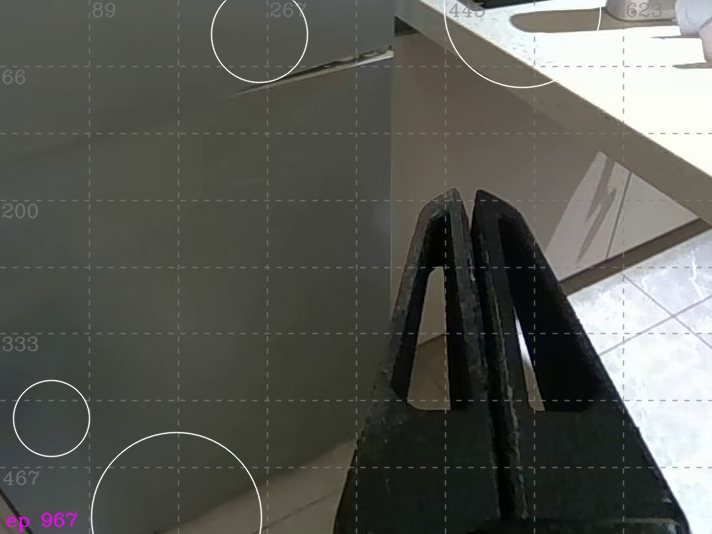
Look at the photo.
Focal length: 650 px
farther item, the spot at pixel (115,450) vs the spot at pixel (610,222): spot at pixel (610,222)
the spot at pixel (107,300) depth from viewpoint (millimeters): 819
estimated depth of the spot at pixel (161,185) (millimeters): 754
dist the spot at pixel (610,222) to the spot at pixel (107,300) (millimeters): 1056
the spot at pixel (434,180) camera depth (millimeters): 1083
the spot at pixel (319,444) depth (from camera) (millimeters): 1238
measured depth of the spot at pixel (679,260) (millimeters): 1589
